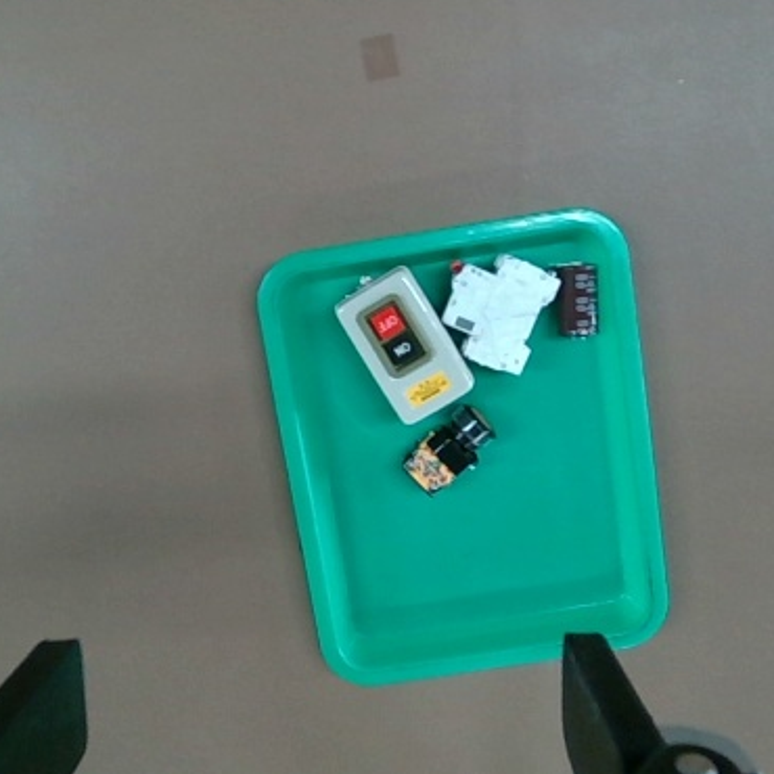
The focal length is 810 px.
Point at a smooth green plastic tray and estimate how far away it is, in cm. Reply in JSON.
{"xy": [467, 578], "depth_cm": 62.6}
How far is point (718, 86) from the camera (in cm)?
57.0
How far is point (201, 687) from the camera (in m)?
0.645
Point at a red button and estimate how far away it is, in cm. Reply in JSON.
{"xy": [388, 325], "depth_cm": 54.8}
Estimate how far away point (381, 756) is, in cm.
65.2
